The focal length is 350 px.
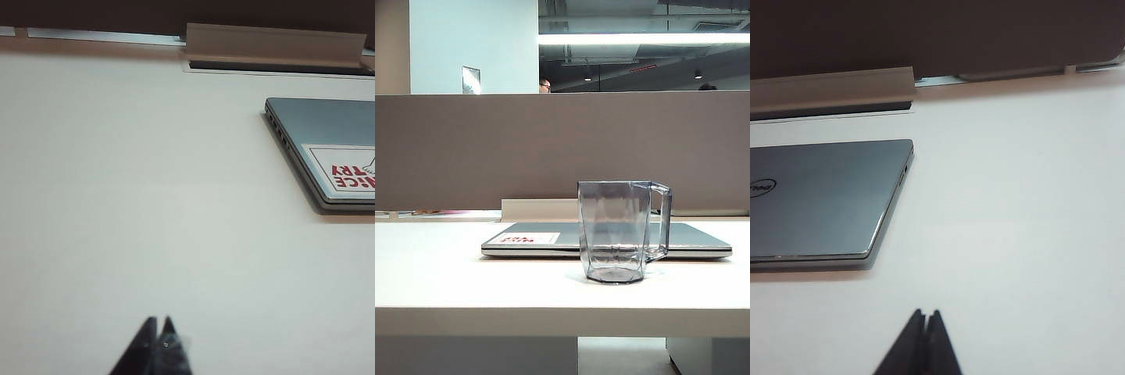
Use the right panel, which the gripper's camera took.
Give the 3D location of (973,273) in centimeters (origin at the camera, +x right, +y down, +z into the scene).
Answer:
(3.0, 7.2, 29.8)

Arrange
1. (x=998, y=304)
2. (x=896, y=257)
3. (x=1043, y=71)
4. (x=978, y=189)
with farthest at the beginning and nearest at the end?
(x=1043, y=71) → (x=978, y=189) → (x=896, y=257) → (x=998, y=304)

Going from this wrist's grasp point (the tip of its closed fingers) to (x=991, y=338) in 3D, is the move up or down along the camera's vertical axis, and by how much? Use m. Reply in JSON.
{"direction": "down", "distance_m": 0.067}

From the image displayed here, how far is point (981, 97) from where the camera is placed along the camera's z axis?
0.670m

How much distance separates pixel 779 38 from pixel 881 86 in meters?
0.214

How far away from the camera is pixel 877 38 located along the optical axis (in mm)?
705

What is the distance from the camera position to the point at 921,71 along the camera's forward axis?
0.737 m

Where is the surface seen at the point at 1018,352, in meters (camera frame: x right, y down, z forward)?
(0.054, 0.109, 0.232)

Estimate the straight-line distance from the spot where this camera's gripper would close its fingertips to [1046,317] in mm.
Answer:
184

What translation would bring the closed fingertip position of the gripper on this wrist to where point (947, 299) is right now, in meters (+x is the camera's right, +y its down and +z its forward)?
(0.011, 0.051, 0.181)

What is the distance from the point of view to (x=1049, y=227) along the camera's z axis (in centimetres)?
33.3

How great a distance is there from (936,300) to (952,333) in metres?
0.033

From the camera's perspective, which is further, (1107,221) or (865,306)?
(1107,221)

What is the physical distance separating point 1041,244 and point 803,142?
1.394 ft

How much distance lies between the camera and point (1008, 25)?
67.5cm

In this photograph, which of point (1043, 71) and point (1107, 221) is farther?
point (1043, 71)

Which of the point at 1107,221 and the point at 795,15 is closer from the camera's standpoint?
the point at 1107,221

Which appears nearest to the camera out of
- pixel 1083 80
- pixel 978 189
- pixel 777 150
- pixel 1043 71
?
pixel 978 189

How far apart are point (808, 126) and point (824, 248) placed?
15.08 inches

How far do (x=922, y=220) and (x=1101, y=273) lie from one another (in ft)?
0.577

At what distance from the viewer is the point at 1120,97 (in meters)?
0.585

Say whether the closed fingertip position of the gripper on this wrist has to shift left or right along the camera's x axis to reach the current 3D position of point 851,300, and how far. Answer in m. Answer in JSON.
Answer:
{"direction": "left", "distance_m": 0.066}

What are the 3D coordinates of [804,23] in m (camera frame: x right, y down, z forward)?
(-0.254, -0.314, 0.702)

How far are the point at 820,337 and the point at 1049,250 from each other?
19.5 centimetres

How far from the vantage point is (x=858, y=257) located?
30.9 cm

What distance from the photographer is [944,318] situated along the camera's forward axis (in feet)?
0.866

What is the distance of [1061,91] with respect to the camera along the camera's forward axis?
0.648 meters
